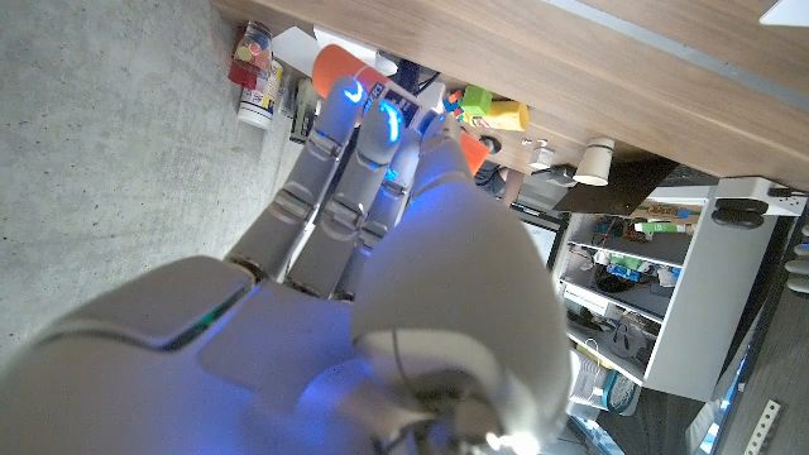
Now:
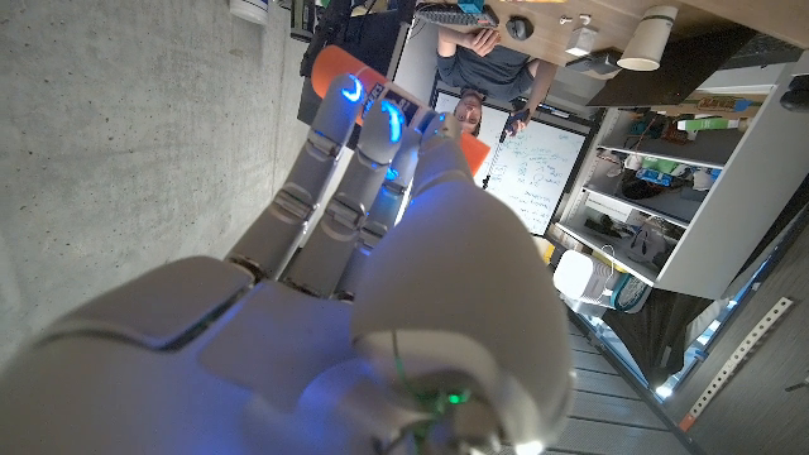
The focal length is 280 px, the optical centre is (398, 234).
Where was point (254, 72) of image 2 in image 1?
[252, 166]
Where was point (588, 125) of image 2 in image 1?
[557, 223]
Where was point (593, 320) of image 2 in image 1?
[588, 423]
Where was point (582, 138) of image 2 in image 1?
[553, 233]
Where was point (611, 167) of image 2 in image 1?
[583, 261]
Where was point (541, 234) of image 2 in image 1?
hidden
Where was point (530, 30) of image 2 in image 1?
[498, 147]
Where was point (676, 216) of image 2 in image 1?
[651, 311]
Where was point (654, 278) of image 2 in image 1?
[641, 376]
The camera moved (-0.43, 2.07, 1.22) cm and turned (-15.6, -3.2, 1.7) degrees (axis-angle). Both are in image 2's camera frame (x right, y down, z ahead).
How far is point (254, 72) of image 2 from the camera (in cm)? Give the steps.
In image 1: (252, 166)
Lens distortion: small, but non-square pixels can throw off triangulation
Depth ≈ 112.2 cm
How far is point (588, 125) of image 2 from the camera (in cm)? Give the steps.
In image 1: (557, 223)
Lens distortion: small, but non-square pixels can throw off triangulation
Depth ≈ 201.4 cm
